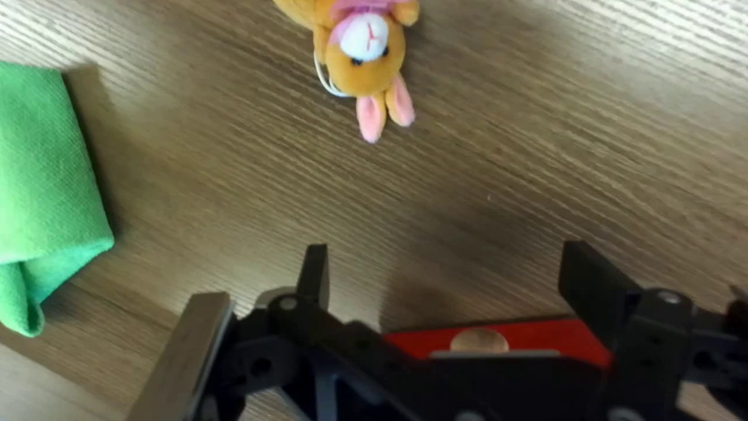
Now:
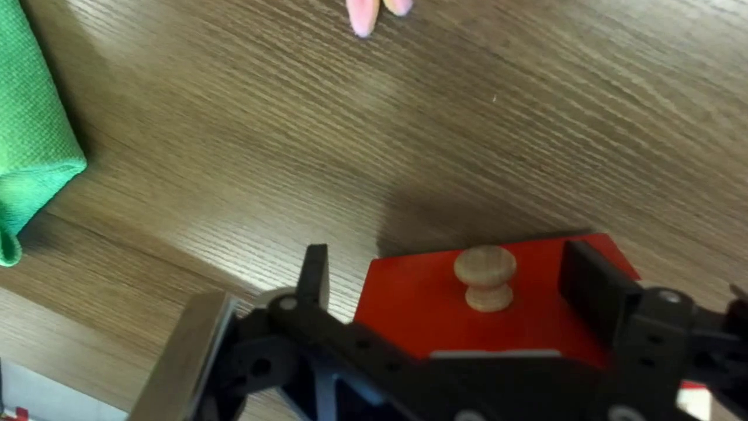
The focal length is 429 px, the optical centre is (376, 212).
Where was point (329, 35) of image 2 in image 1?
[341, 139]
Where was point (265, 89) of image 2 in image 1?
[282, 181]
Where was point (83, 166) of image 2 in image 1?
[111, 244]
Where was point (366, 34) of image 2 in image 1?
[374, 140]
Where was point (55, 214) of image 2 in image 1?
[78, 286]
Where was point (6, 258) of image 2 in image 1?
[29, 329]
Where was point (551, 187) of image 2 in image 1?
[543, 277]
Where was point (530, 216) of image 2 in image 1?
[525, 302]
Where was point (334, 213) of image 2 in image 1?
[341, 294]
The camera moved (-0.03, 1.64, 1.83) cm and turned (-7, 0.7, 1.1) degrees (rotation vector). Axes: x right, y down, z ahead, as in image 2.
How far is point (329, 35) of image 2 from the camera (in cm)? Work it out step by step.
Match in image 1: (341, 139)
Lens distortion: small
Corrected for the turn = (341, 139) rotated by (7, -0.7, -1.1) degrees = (333, 84)
Parallax in y = 84 - 35 = 49 px
Pixels from centre = 84 - 212 = -128 px
Depth = (focal length * move down - pixels from centre * move ahead) / parallax = (429 * 1.64 - (-128) * 1.83) / 49 = (703.56 - (-234.24)) / 49 = 937.8 / 49 = 19.1 cm
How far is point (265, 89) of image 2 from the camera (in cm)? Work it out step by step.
Match in image 1: (282, 181)
Lens distortion: small
Corrected for the turn = (282, 181) rotated by (7, -0.7, -1.1) degrees = (274, 129)
Parallax in y = 129 - 89 = 40 px
Pixels from centre = 129 - 212 = -83 px
Depth = (focal length * move down - pixels from centre * move ahead) / parallax = (429 * 1.64 - (-83) * 1.83) / 40 = (703.56 - (-151.89)) / 40 = 855.45 / 40 = 21.4 cm
